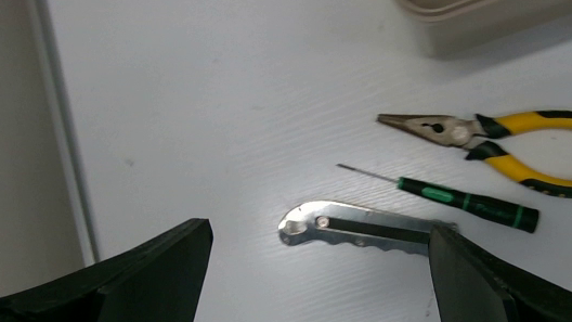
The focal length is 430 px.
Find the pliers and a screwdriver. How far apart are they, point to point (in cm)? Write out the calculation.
Pliers: pixel (447, 131), depth ~ 30.2 cm
Screwdriver: pixel (503, 213), depth ~ 28.5 cm
Gap across the image ~ 6.5 cm
Depth gap = 30.2 - 28.5 = 1.7 cm
Total distance = sqrt(gap across the image**2 + depth gap**2) = sqrt(6.5**2 + 1.7**2) = 6.7 cm
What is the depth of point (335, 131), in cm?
33.0
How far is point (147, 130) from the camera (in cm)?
36.9
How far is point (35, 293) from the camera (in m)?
0.083
